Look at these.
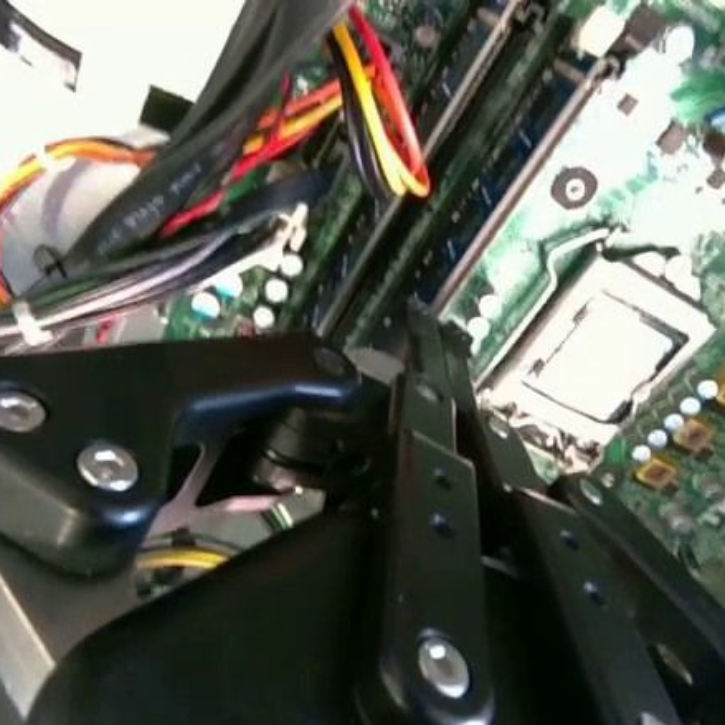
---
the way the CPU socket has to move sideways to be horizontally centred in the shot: left.
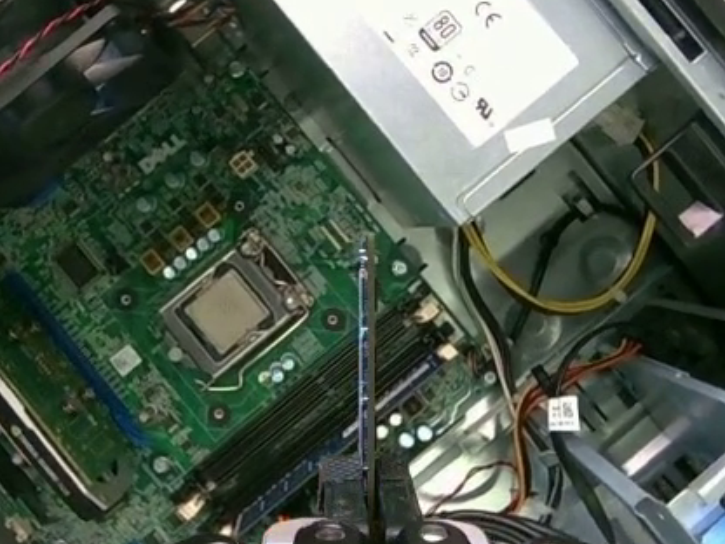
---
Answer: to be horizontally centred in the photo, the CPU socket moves right.
